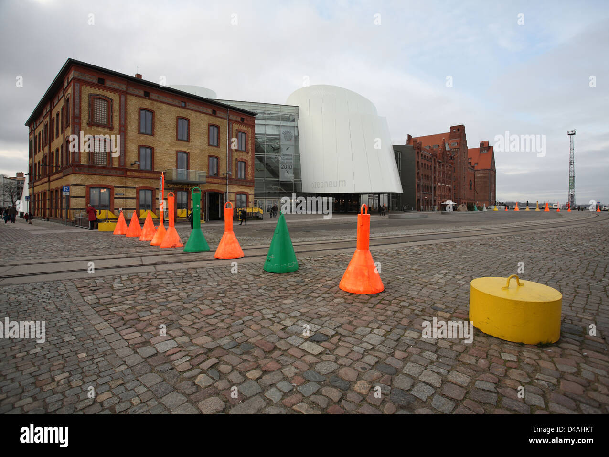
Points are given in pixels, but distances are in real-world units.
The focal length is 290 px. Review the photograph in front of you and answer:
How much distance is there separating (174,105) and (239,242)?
68.6 feet

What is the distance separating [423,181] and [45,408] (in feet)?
250

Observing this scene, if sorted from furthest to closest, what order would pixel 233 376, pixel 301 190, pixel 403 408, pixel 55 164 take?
pixel 301 190
pixel 55 164
pixel 233 376
pixel 403 408

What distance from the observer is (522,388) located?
2.23 metres

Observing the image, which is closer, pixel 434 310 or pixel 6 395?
pixel 6 395

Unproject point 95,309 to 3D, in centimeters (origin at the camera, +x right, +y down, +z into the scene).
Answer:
(-289, 111, 409)

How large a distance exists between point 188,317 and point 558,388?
375cm

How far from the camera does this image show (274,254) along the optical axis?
6267 mm

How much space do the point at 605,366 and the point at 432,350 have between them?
1.42 m

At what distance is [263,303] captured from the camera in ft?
14.1

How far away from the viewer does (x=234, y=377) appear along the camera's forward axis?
244cm

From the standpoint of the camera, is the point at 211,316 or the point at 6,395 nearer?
the point at 6,395

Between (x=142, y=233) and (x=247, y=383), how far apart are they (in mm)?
11843

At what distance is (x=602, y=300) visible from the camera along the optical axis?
4.29 m

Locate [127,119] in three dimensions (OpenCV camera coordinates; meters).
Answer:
(-14.32, -8.85, 23.96)

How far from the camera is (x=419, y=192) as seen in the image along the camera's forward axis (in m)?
68.8

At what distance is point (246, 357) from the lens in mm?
2766

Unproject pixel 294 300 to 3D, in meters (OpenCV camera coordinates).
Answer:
(-0.15, 1.09, 4.41)

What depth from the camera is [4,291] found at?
485cm

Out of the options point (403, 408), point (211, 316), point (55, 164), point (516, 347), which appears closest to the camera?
point (403, 408)

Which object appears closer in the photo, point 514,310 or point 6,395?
point 6,395

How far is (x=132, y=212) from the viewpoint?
24.2 meters

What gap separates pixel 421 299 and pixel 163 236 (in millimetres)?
9312
